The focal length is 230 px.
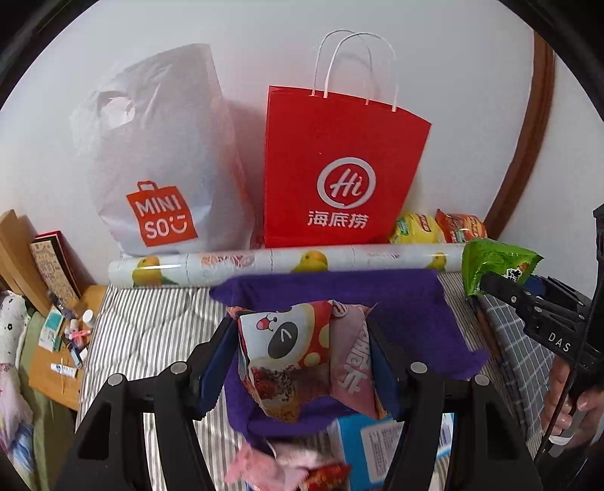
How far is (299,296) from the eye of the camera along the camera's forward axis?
0.341m

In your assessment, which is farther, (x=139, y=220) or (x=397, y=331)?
(x=397, y=331)

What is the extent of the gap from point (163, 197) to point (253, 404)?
0.264m

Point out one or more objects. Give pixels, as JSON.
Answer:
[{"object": "wooden side table", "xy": [56, 358]}]

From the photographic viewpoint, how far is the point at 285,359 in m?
0.087

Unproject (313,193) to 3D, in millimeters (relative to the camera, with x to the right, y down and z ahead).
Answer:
(22, -97, 316)

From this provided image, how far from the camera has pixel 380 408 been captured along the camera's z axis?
8.1 cm

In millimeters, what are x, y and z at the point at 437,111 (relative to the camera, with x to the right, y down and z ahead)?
(284, -308, 333)

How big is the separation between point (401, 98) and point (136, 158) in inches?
17.13

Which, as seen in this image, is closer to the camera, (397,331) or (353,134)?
(353,134)

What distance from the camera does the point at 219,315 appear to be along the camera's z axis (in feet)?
1.040

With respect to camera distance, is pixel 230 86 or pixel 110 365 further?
pixel 230 86

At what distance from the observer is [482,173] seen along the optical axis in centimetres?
44.6

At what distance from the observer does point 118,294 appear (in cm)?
30.9

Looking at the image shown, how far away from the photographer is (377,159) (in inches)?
11.08

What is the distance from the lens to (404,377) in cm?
6.4

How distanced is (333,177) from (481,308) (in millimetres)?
374

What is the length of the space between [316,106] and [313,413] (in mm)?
343
